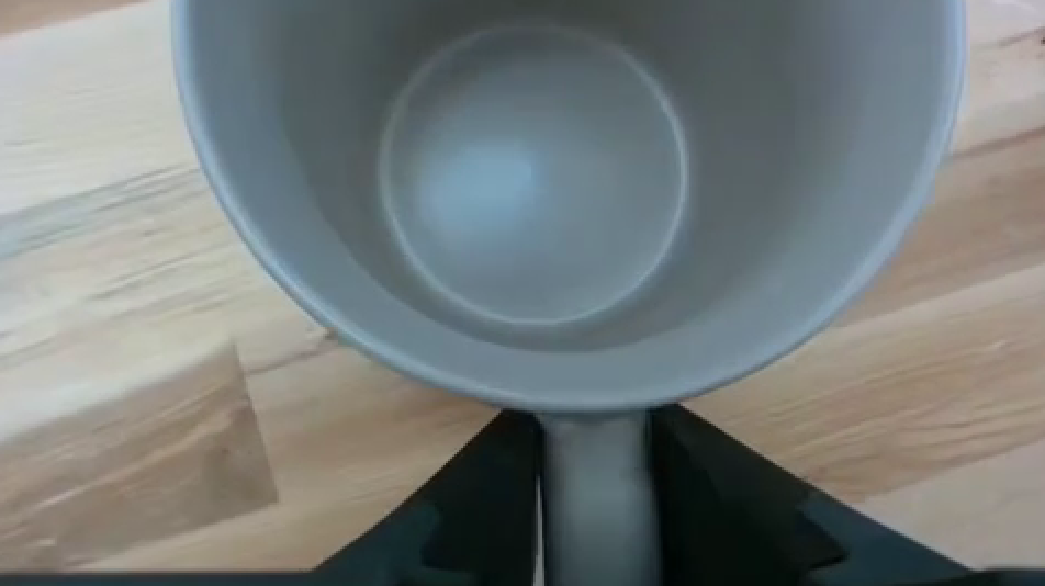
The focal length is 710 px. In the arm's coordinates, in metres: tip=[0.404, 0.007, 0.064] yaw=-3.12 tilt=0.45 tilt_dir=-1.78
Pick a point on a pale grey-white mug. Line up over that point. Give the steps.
Pale grey-white mug: at (569, 121)
Where the gripper would land: (586, 432)
Gap right in the image ≈ 0.004 m
Gap up in the image ≈ 0.060 m
Image right, in the arm's axes = (cos(yaw), sin(yaw)) = (cos(-3.12), sin(-3.12)) = (-1.000, -0.022)
Image up, in the arm's axes = (-sin(yaw), cos(yaw)) = (0.022, -1.000)
Move = gap right × image right + gap up × image up = 0.004 × (-1.000, -0.022) + 0.060 × (0.022, -1.000) = (-0.003, -0.060) m
New position = tip + move = (0.404, 0.007) + (-0.003, -0.060) = (0.401, -0.053) m
Length of the move = √((-0.003)² + (-0.060)²) = 0.060 m
Lined up to begin with (within 0.02 m)? 0.060 ≥ 0.02, so no
